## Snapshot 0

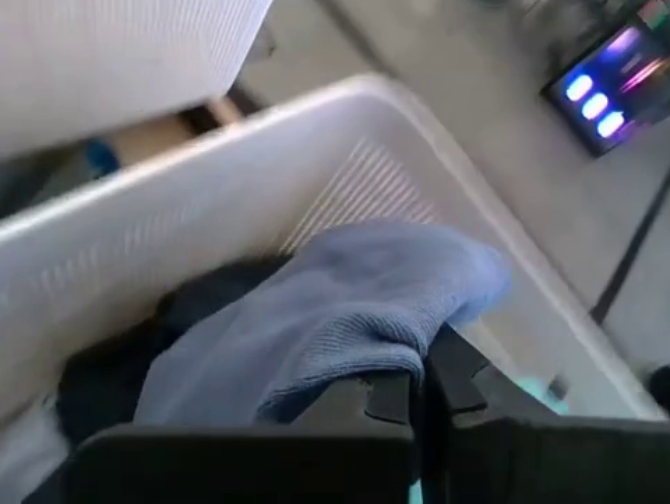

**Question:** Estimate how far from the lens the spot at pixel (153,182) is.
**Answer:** 0.14 meters

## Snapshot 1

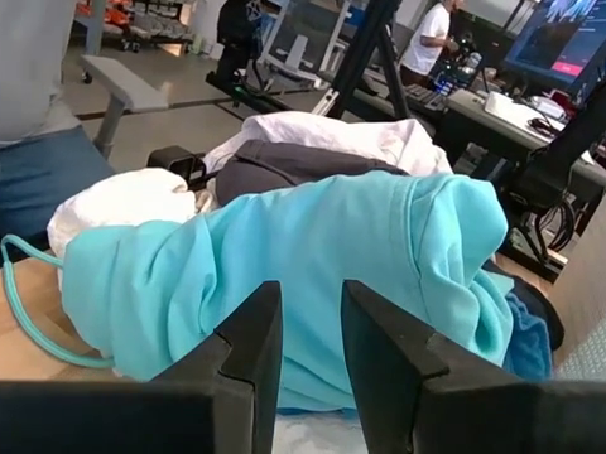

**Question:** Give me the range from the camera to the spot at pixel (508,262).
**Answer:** 0.70 meters

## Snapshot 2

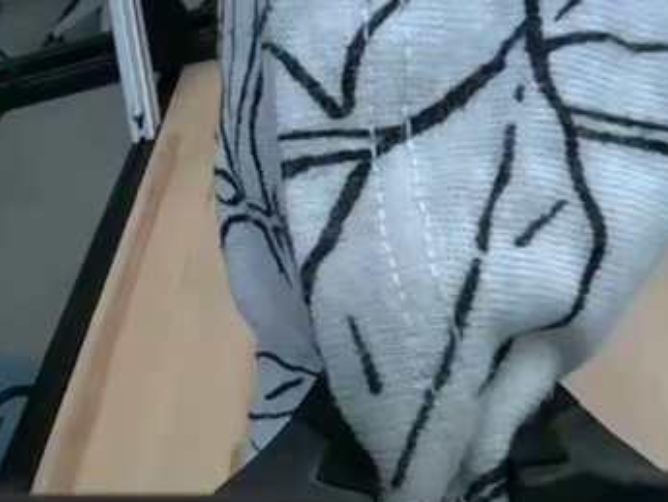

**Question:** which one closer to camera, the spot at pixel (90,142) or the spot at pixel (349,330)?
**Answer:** the spot at pixel (349,330)

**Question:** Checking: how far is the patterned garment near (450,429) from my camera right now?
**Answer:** 0.07 meters

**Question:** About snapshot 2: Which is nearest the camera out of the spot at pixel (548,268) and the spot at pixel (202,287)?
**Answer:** the spot at pixel (548,268)

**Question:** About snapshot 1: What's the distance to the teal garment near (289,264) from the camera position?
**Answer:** 0.21 meters

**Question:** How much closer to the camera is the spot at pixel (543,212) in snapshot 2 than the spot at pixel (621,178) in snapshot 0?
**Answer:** 2.54 meters

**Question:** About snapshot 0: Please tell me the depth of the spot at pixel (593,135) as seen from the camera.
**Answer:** 2.51 meters

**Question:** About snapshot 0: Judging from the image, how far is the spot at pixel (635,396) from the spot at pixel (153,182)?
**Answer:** 0.22 meters

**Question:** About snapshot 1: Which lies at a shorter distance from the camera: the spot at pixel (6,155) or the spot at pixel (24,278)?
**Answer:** the spot at pixel (24,278)

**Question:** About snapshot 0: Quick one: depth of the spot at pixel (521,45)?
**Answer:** 2.62 meters

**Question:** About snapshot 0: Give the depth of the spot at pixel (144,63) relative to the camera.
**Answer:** 0.29 meters

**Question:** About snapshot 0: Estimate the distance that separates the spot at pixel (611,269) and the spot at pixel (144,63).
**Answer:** 2.49 meters

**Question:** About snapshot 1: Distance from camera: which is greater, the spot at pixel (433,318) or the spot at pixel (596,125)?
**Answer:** the spot at pixel (596,125)

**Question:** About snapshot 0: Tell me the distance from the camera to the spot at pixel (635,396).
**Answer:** 0.20 meters

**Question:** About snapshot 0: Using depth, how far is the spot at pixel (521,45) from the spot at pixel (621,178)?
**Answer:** 0.98 meters

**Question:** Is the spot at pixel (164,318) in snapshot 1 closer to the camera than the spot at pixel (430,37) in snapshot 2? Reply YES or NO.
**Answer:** NO

